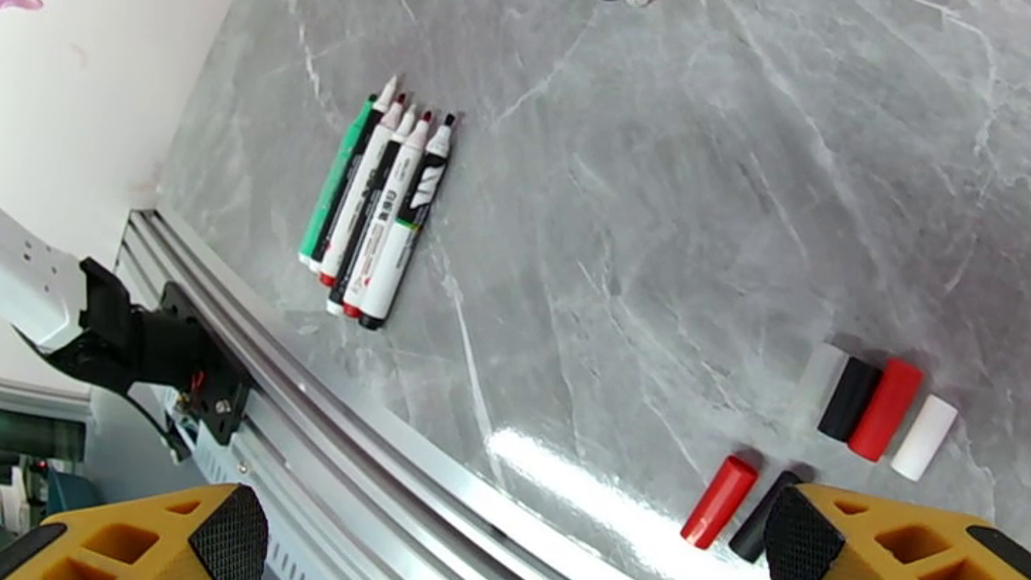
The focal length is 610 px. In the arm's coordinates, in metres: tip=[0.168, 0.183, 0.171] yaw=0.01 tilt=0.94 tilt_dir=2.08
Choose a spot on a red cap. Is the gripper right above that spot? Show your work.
Red cap: at (736, 478)
Going straight down, the gripper lands at: (741, 449)
Gap right in the image ≈ 0.001 m
Gap up in the image ≈ -0.010 m
Image right, in the arm's axes = (cos(yaw), sin(yaw)) = (cos(0.01), sin(0.01)) = (1.000, 0.010)
Image up, in the arm's axes = (-sin(yaw), cos(yaw)) = (-0.010, 1.000)
Move = gap right × image right + gap up × image up = 0.001 × (1.000, 0.010) + (-0.010) × (-0.010, 1.000) = (0.001, -0.010) m
Target = tip + move = (0.168, 0.183) + (0.001, -0.010) = (0.169, 0.173) m
Distance to move = √(0.001² + (-0.010)²) = 0.010 m
Lined up (within 0.02 m)? 0.010 < 0.02, so yes
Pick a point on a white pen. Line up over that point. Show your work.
White pen: at (404, 232)
Going straight down, the gripper lands at: (741, 449)
Gap right in the image ≈ -0.177 m
Gap up in the image ≈ 0.123 m
Image right, in the arm's axes = (cos(yaw), sin(yaw)) = (cos(0.01), sin(0.01)) = (1.000, 0.010)
Image up, in the arm's axes = (-sin(yaw), cos(yaw)) = (-0.010, 1.000)
Move = gap right × image right + gap up × image up = -0.177 × (1.000, 0.010) + 0.123 × (-0.010, 1.000) = (-0.178, 0.121) m
Target = tip + move = (0.168, 0.183) + (-0.178, 0.121) = (-0.010, 0.304) m
Distance to move = √((-0.178)² + 0.121²) = 0.215 m
Lined up to begin with (within 0.02 m)? 0.215 ≥ 0.02, so no
